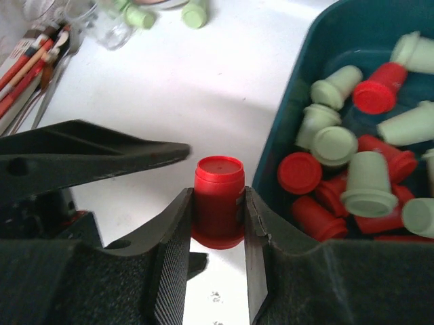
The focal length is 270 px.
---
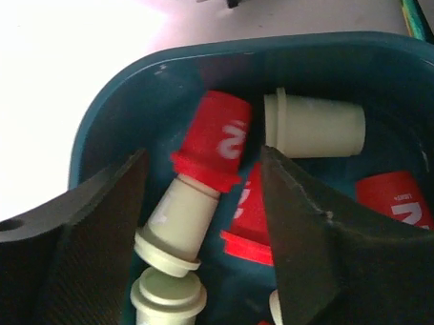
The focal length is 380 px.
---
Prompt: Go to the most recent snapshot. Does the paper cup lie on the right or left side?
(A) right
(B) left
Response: (A) right

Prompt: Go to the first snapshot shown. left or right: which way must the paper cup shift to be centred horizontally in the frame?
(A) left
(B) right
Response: (A) left

